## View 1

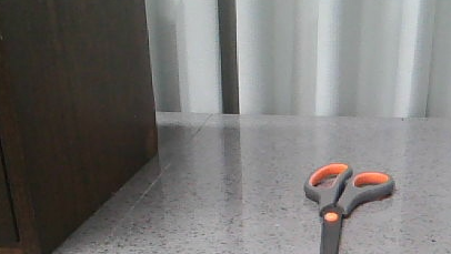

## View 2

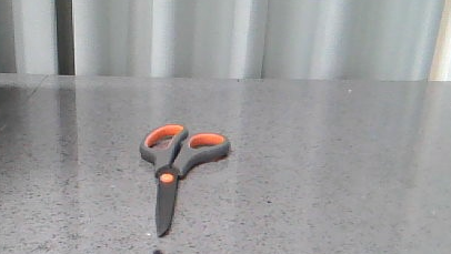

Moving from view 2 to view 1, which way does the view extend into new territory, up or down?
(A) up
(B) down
A
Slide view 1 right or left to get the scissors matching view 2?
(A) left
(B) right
A
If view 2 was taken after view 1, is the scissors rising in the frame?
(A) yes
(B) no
A
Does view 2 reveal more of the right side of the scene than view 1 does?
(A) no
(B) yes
B
